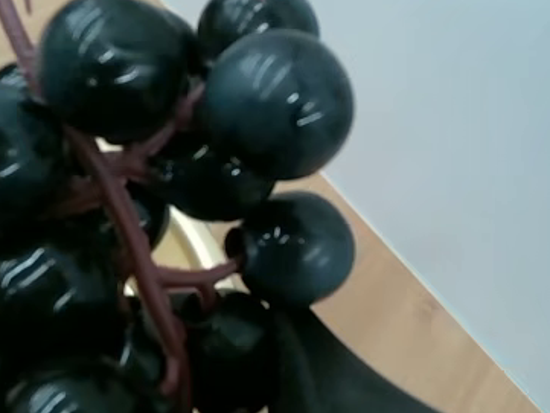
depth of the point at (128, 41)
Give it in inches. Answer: 3.2 in
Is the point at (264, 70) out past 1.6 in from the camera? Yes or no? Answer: yes
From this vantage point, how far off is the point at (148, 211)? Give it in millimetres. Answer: 103 mm
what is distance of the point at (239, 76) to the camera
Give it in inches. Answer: 3.3 in
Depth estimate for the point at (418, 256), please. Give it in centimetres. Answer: 34.9 cm
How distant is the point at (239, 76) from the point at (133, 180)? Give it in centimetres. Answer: 2.8 cm
